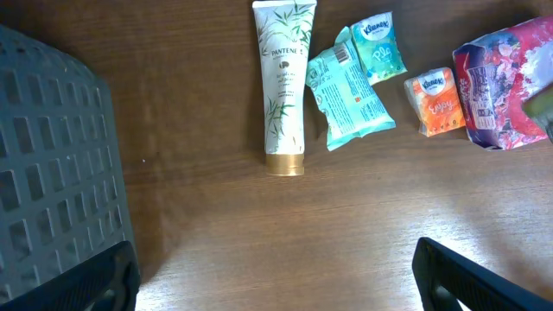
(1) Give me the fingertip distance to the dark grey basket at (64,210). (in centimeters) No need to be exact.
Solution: 24 cm
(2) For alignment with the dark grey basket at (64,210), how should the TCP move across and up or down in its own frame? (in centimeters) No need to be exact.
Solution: 19 cm to the left and 8 cm down
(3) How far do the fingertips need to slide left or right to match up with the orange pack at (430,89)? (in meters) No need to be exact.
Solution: 0.19 m to the right
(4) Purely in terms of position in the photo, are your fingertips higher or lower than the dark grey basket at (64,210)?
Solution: lower
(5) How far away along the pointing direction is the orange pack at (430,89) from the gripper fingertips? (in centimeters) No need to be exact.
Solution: 27 cm
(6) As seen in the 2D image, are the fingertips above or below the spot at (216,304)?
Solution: above
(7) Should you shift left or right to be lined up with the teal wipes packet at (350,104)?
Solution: right
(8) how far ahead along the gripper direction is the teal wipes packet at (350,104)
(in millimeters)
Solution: 250 mm
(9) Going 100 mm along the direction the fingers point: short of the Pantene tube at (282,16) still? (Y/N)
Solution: Y
